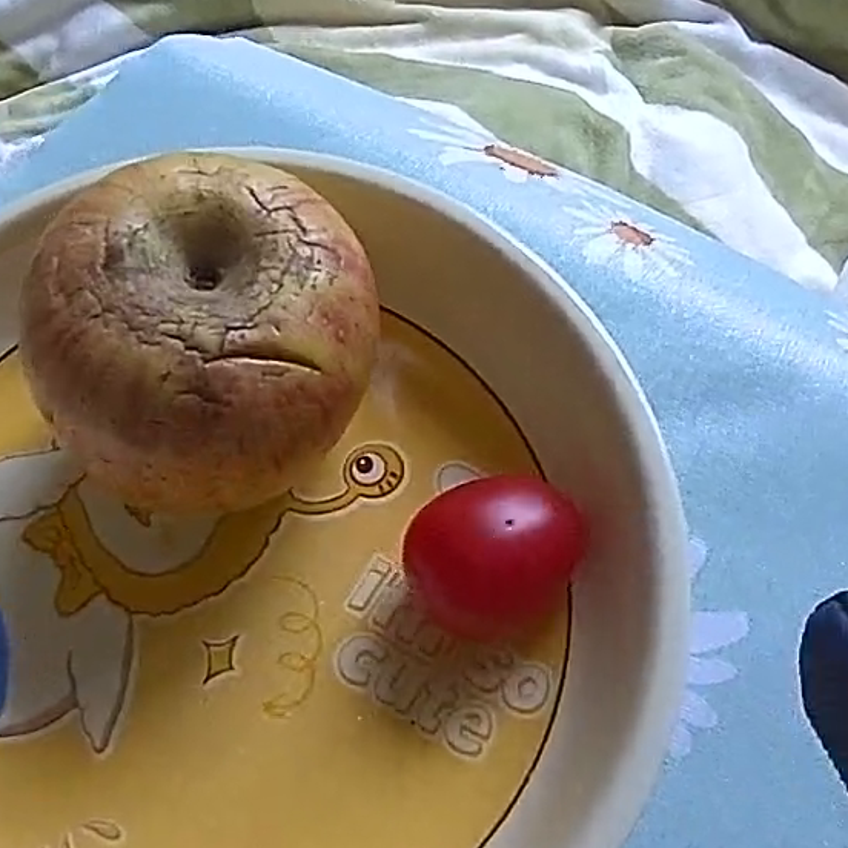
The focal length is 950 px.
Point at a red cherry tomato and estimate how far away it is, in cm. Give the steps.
Location: (492, 549)
Opposite edges: (415, 593), (579, 511)
Size in the image = √((579 − 415)² + (593 − 511)²) = 183 px
True size ≈ 3.5 cm
Depth = focal length × true size ÷ size in the image = 950 × 3.5 ÷ 183 = 18.2 cm
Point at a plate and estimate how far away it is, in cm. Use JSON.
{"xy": [261, 827], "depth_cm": 16.6}
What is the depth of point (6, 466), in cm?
21.3
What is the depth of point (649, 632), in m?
0.15
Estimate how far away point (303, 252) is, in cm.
17.1
